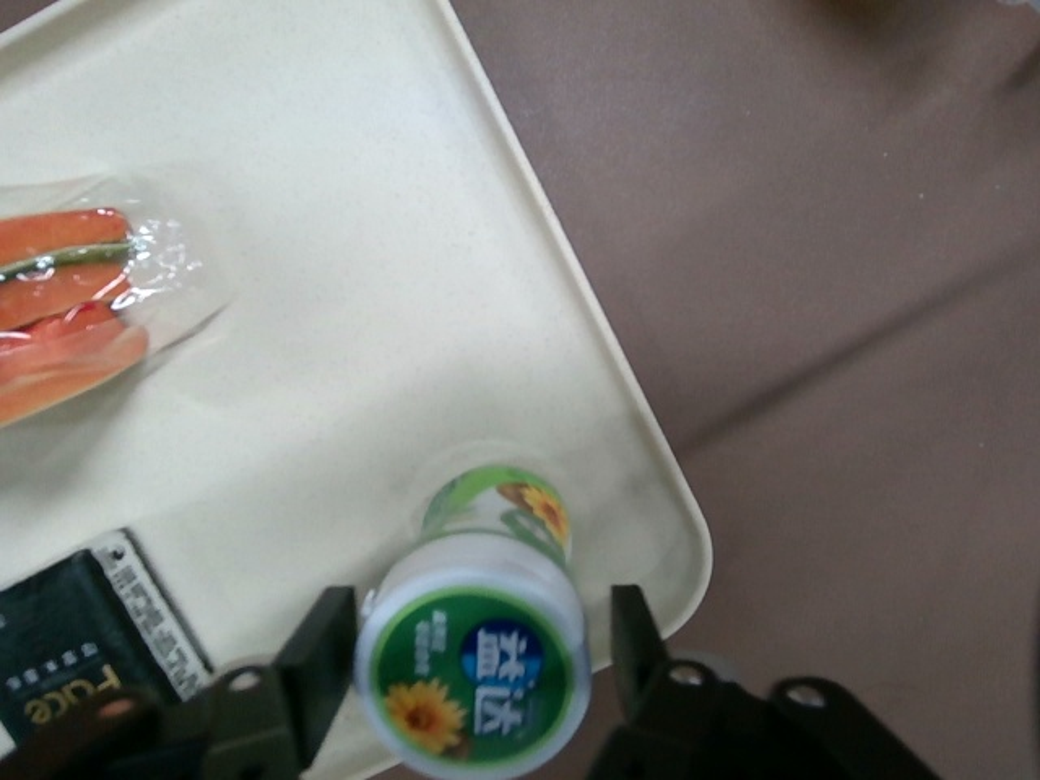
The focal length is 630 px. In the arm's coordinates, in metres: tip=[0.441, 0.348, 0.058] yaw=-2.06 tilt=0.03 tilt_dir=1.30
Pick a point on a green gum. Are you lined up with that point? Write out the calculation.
Green gum: at (481, 647)
Going straight down, the gripper lands at: (487, 606)
Gap right in the image ≈ 0.000 m
Gap up in the image ≈ 0.001 m
Image right, in the arm's axes = (cos(yaw), sin(yaw)) = (cos(-2.06), sin(-2.06)) = (-0.470, -0.883)
Image up, in the arm's axes = (-sin(yaw), cos(yaw)) = (0.883, -0.470)
Move = gap right × image right + gap up × image up = 0.000 × (-0.470, -0.883) + 0.001 × (0.883, -0.470) = (0.001, 0.000) m
Target = tip + move = (0.441, 0.348) + (0.001, 0.000) = (0.442, 0.348) m
Distance to move = √(0.001² + 0.000²) = 0.001 m
Lined up (within 0.02 m)? 0.001 < 0.02, so yes
